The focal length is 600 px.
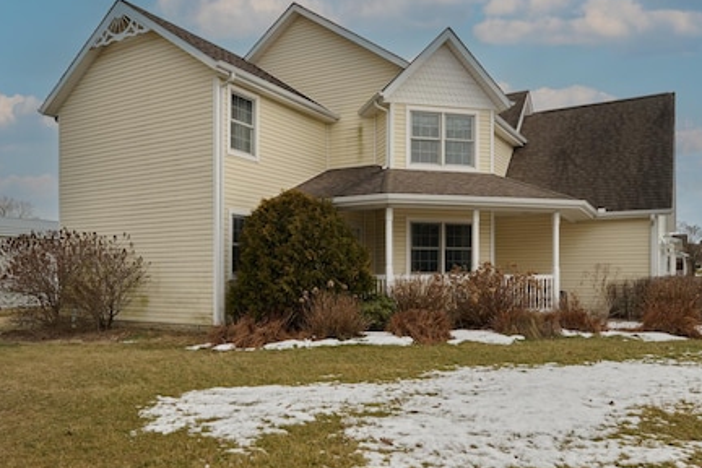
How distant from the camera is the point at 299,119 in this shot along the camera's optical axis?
16.3 meters

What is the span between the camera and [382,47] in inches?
654

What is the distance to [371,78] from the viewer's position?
16.9 m

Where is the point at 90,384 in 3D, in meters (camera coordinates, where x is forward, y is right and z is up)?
(7.94, -3.46, -1.99)

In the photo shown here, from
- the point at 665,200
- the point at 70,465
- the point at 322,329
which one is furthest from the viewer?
the point at 665,200

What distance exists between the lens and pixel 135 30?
14.2 meters

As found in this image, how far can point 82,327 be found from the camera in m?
14.3

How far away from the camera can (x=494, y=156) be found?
59.3ft

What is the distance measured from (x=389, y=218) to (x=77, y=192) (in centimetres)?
824

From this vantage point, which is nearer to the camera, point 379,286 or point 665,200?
point 379,286

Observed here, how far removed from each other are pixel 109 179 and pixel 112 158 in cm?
54

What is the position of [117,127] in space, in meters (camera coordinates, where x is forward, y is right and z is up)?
(14.97, -5.90, 2.69)

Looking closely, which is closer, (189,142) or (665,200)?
(189,142)

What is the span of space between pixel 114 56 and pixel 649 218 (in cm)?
1535

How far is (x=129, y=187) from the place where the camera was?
14.7m

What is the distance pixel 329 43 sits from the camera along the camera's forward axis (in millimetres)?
17522

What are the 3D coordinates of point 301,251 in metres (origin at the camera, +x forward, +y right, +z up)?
(12.45, -1.03, -0.35)

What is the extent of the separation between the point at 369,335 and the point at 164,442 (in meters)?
7.12

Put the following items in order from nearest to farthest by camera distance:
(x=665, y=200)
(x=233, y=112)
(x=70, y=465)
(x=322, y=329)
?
(x=70, y=465), (x=322, y=329), (x=233, y=112), (x=665, y=200)

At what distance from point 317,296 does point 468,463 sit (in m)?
7.66

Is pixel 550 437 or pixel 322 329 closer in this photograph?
pixel 550 437

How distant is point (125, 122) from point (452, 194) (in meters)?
8.27

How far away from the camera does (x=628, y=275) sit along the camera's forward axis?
17895 mm
